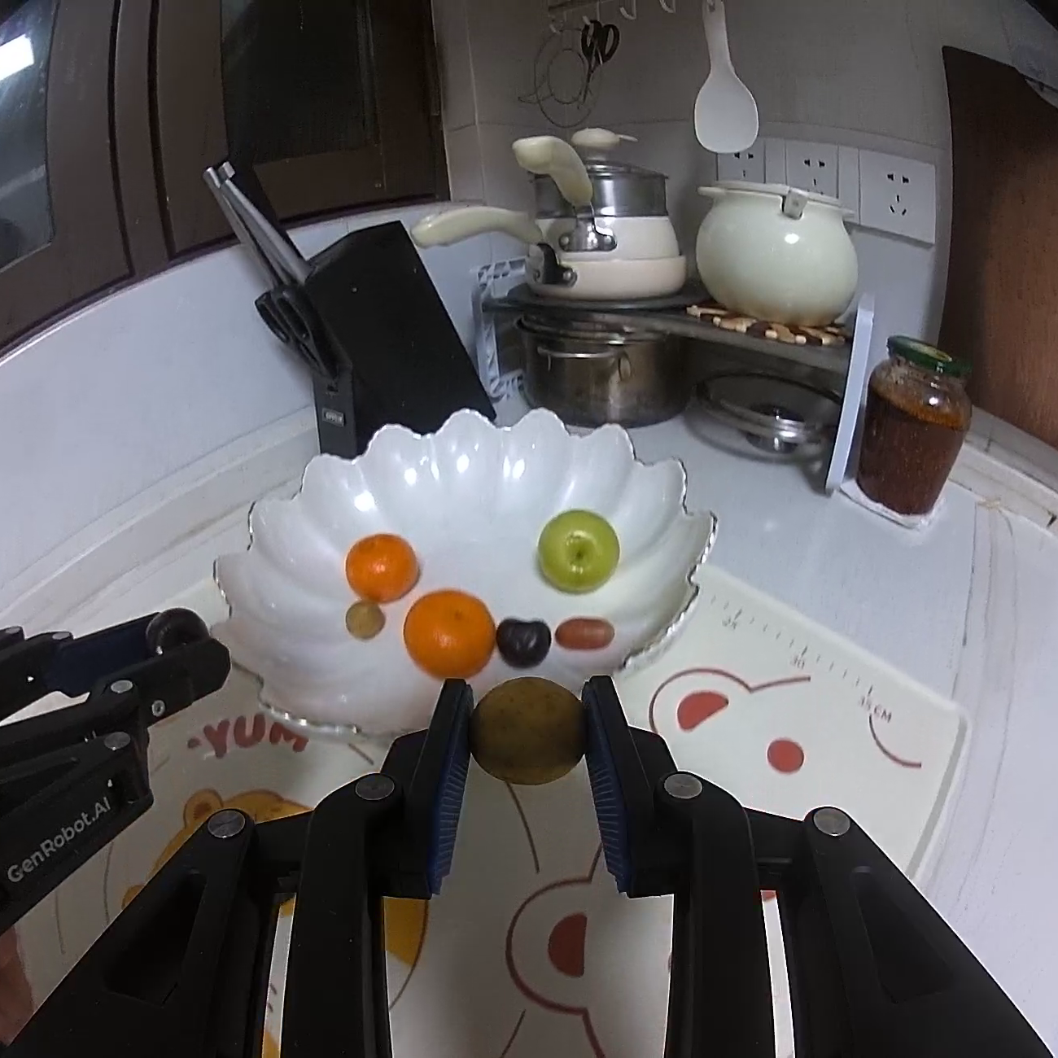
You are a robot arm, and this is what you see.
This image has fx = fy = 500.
the depth move for the brown-yellow round fruit @ [529, 730] to reach the sauce jar, relative to the camera, is farther
Since the brown-yellow round fruit @ [529, 730] won't move, the sauce jar must go to the left in the image to meet it.
The white pot @ [776, 252], when compared with the brown-yellow round fruit @ [529, 730] in the photo, sits on the right.
Left/right direction to push the green apple to the white pot @ [776, 252]: right.
the brown-yellow round fruit @ [529, 730] is the destination; in depth from the camera, the white pot @ [776, 252] goes closer
